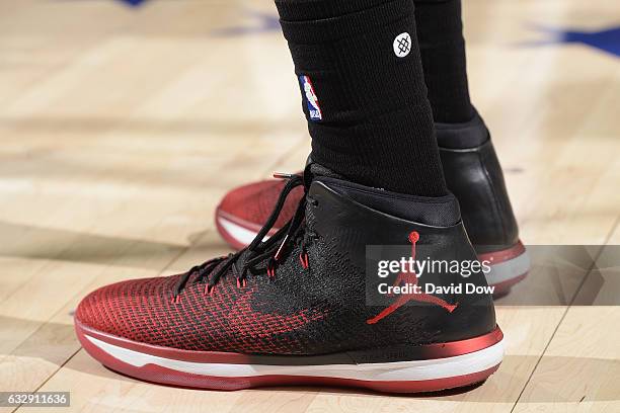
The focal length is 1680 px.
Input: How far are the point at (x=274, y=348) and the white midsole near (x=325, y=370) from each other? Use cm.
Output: 4.3
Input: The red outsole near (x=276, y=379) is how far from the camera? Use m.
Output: 1.290
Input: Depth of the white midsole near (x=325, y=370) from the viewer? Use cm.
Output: 127.5
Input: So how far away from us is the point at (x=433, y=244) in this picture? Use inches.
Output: 48.4
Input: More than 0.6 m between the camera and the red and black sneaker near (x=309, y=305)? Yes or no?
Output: yes
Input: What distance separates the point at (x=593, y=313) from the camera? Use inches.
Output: 54.5
